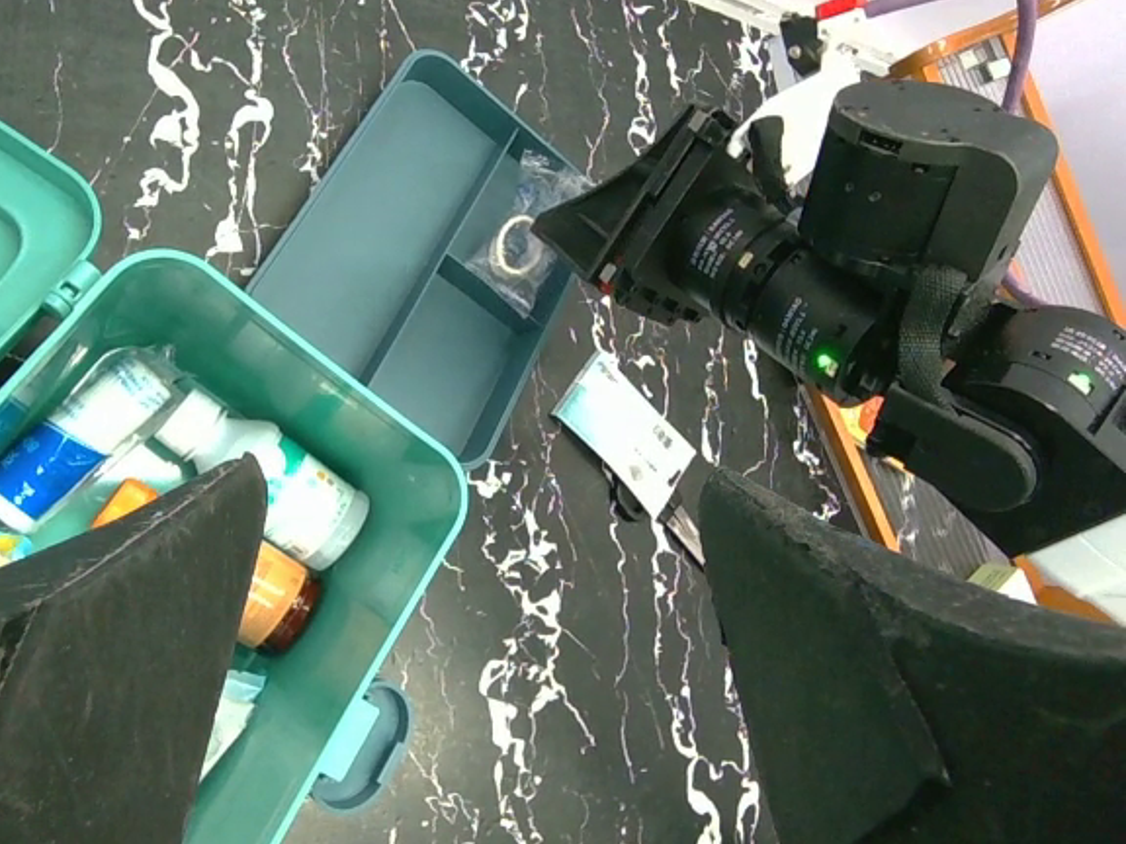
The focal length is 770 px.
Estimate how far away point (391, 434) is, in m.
0.308
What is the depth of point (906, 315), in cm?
27.2
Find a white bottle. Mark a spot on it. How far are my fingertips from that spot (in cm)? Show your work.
Where the fingertips would meet: at (476, 481), depth ≈ 14.9 cm
White bottle: at (315, 514), depth ≈ 35.3 cm
Ahead = object depth - fingertip depth = 35.3 - 14.9 = 20.4 cm
Right of the fingertips ≈ -7.7 cm
Down from the fingertips ≈ 4.1 cm
Straight-line distance = √(ahead² + right² + down²) = √(20.4² + (-7.7)² + 4.1²) = 22.2 cm
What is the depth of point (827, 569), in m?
0.092
